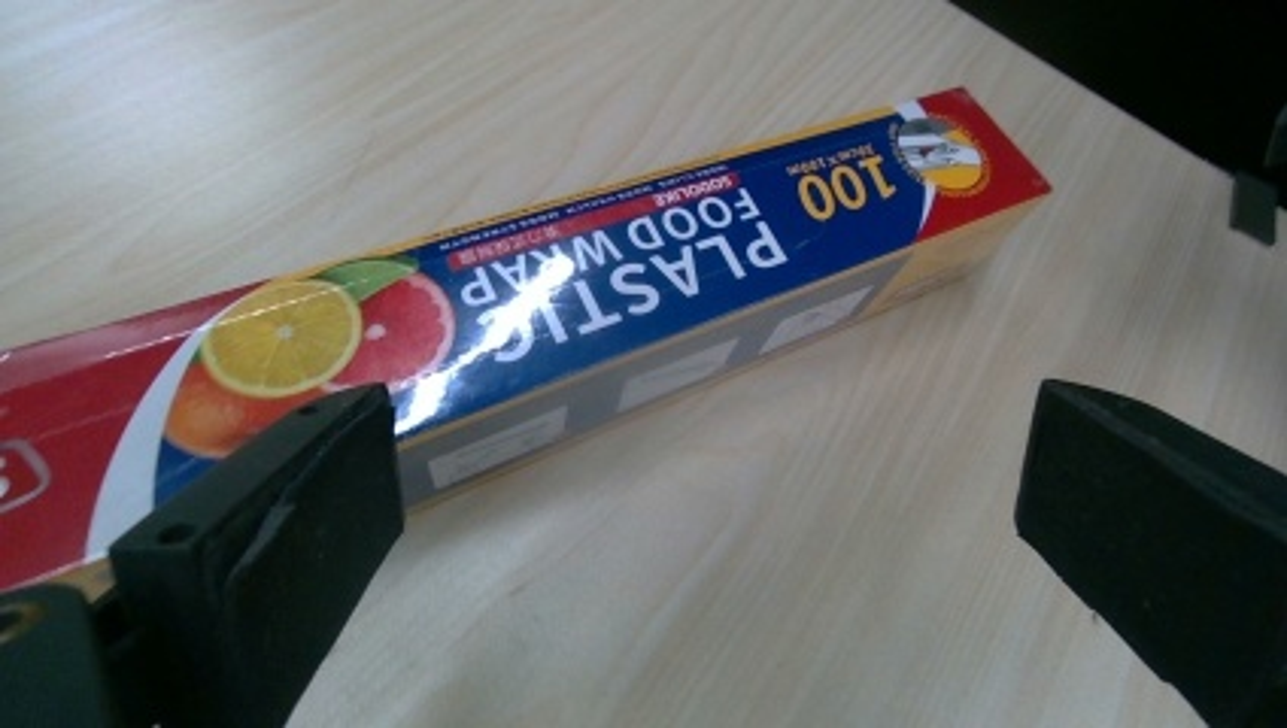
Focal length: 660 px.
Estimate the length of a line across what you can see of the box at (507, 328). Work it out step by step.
True size ≈ 6.0 cm
Opposite edges: (480, 227), (540, 446)
Size in the image = √((540 - 480)² + (446 - 227)²) = 227 px
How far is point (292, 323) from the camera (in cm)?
14.4
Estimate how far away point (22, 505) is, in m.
0.119
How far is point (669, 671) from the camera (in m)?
0.174
